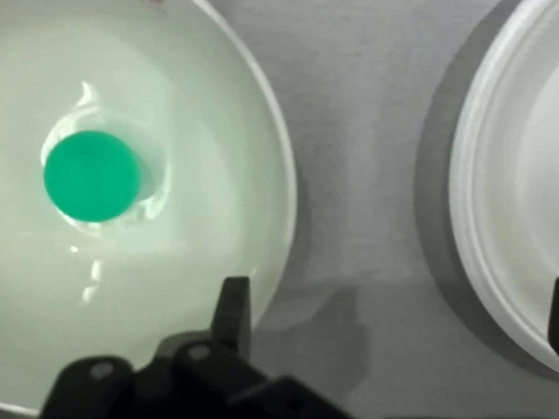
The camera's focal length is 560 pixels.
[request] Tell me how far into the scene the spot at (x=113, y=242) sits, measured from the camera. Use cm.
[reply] Roughly 27.1 centimeters from the viewpoint.
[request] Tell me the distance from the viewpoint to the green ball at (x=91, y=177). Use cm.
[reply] Roughly 25.3 centimeters from the viewpoint.
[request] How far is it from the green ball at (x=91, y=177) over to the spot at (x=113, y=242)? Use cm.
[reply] About 3.6 centimeters apart.
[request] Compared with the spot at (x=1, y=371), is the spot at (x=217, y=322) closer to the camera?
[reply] Yes.
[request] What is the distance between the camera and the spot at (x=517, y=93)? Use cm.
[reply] I'd estimate 25.0 centimeters.
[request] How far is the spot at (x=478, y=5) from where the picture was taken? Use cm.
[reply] 25.4 centimeters or so.
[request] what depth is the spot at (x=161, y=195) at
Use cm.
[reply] Somewhere near 26.8 centimeters.
